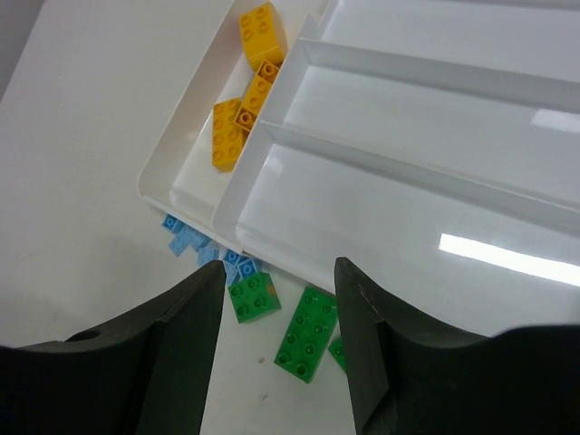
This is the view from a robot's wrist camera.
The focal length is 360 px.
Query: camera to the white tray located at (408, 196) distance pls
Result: Measured from the camera, the white tray located at (408, 196) is 27.0 cm away.
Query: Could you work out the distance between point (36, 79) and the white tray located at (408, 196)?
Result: The vector from point (36, 79) to the white tray located at (408, 196) has a length of 55.1 cm.
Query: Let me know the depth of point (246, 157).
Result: The range from the camera to point (246, 157) is 29.9 cm.
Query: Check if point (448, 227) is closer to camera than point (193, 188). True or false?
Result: True.
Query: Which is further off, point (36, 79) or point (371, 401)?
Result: Given point (36, 79) and point (371, 401), the farther one from the lens is point (36, 79).
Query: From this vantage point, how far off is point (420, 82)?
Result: Point (420, 82) appears at a camera distance of 28.8 cm.
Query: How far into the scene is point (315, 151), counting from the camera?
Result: The distance between the camera and point (315, 151) comes out to 30.8 cm.
